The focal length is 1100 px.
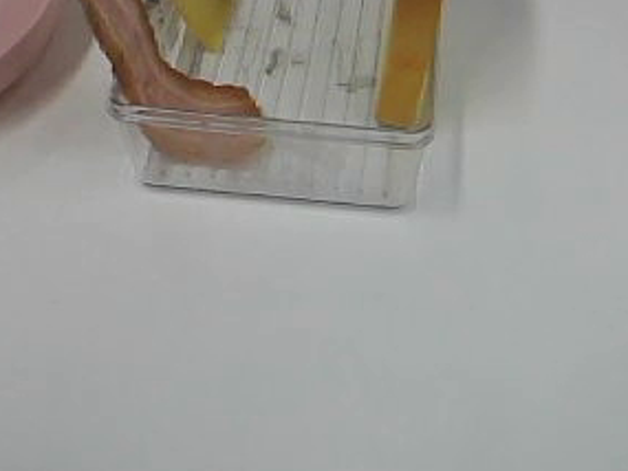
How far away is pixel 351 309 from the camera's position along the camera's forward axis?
0.433 m

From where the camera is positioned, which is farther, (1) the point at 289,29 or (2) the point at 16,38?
(1) the point at 289,29

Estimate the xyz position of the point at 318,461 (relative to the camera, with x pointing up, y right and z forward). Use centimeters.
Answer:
(-8.0, 0.2, 38.8)

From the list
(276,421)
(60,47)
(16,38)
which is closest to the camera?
(276,421)

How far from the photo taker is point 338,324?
42.8 centimetres

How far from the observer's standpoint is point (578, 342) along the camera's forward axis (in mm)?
424

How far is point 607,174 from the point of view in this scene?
485 millimetres

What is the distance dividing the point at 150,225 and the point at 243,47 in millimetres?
122

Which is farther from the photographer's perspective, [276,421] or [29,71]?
[29,71]

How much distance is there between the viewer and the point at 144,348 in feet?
1.377

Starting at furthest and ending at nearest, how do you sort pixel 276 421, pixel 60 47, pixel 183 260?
pixel 60 47 → pixel 183 260 → pixel 276 421

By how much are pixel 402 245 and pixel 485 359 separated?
0.066m

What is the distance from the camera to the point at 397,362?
417 millimetres

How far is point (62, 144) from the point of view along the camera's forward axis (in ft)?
1.620

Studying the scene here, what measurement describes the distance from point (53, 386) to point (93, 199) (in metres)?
0.095

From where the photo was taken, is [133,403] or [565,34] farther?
[565,34]

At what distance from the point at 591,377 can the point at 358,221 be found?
0.118m

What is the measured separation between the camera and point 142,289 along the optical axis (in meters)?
0.439

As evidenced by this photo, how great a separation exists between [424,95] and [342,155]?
0.160 feet

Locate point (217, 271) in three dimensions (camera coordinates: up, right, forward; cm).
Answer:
(-1.5, -3.9, 44.5)

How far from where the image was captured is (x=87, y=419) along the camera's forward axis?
0.399 m

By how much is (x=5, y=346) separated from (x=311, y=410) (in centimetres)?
11.8

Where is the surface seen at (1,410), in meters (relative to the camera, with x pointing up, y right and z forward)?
(-0.063, -0.112, 0.401)
